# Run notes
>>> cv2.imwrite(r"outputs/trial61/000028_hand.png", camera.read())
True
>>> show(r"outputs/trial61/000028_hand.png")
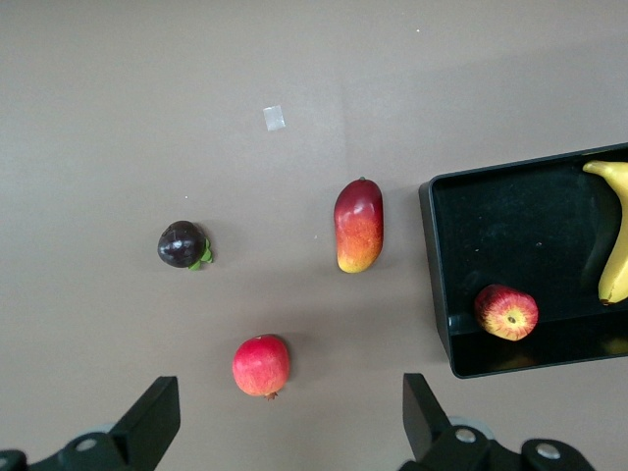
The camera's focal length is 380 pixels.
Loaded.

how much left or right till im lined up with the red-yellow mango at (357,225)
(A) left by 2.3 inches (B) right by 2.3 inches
B
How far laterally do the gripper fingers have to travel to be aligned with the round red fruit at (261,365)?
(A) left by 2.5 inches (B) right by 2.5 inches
A
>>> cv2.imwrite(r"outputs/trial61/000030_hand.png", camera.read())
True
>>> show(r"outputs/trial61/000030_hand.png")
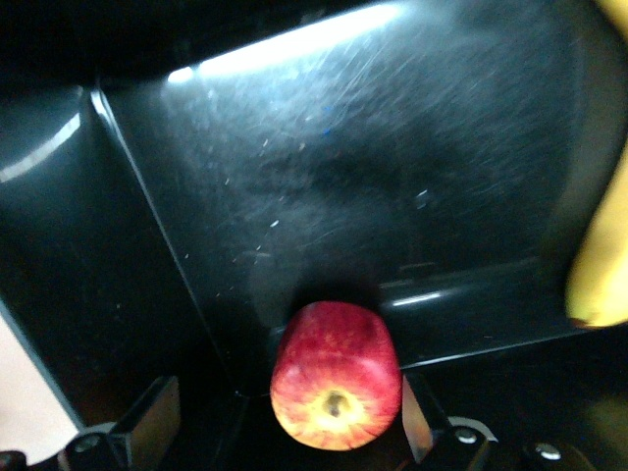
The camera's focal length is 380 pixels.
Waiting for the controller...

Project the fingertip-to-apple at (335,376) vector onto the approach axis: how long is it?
0.5 inches
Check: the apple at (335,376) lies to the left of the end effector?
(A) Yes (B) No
B
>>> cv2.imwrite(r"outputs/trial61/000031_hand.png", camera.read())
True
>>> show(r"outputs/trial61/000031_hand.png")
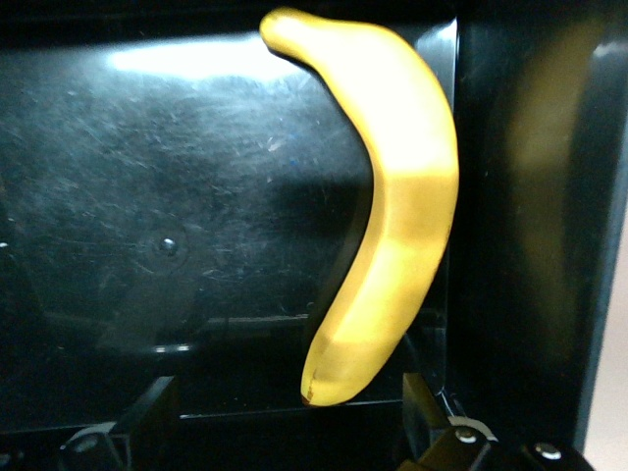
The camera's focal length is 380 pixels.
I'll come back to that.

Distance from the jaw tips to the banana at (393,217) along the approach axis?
0.4 inches
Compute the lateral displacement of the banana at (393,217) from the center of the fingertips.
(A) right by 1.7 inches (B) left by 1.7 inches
A
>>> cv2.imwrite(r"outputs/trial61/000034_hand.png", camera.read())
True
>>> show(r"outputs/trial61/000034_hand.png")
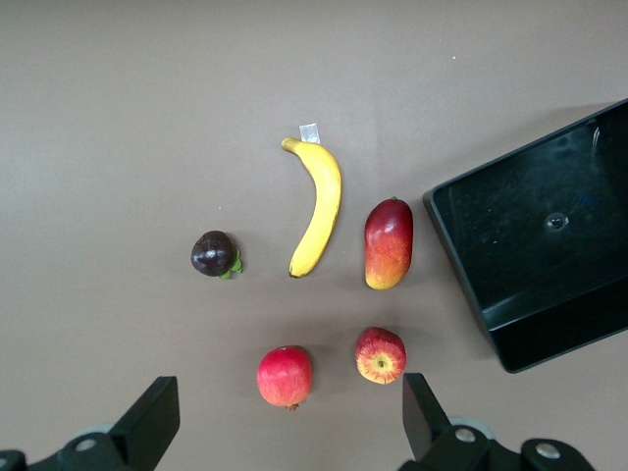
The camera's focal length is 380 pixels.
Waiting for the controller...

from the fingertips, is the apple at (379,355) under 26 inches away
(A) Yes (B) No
A
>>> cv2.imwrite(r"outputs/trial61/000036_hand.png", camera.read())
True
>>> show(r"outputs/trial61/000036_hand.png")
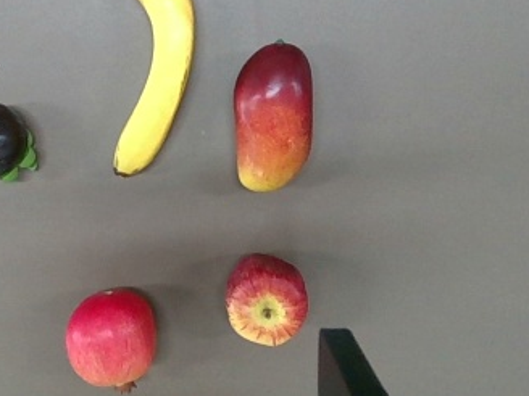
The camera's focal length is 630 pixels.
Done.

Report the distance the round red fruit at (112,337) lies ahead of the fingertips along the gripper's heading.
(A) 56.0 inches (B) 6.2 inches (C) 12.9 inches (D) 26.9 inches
C
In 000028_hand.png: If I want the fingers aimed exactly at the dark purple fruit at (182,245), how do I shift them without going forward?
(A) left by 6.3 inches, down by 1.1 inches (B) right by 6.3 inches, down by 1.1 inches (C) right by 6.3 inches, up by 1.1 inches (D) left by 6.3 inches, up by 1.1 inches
D
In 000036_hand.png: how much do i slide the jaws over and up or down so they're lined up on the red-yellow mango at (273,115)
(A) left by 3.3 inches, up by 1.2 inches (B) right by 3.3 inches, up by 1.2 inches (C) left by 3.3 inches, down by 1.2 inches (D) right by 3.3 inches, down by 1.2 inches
B
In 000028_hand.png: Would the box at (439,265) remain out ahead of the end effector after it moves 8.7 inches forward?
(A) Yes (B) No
A
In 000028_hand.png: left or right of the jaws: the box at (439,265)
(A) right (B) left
A
